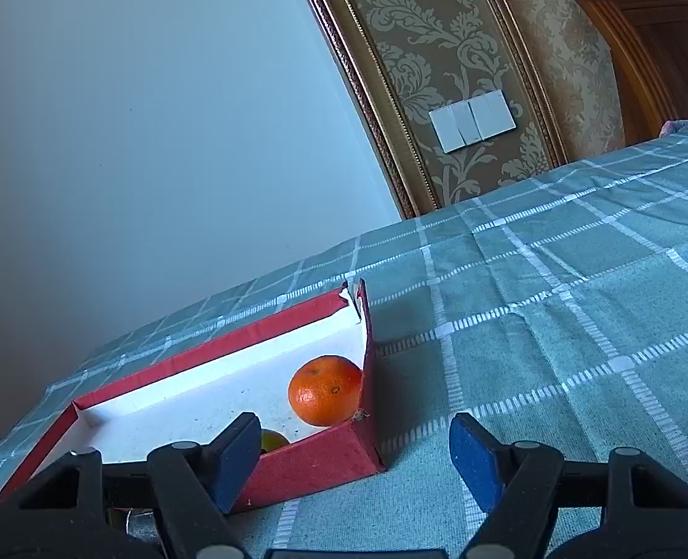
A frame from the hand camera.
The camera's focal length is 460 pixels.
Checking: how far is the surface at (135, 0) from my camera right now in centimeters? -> 78.9 cm
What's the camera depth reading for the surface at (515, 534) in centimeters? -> 5.8 cm
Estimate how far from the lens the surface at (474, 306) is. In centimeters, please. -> 33.0 cm
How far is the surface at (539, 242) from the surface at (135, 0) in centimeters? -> 93.9 cm
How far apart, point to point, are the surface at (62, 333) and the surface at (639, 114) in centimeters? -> 143.5 cm
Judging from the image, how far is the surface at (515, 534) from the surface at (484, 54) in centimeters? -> 97.5 cm
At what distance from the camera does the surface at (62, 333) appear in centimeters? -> 91.7 cm
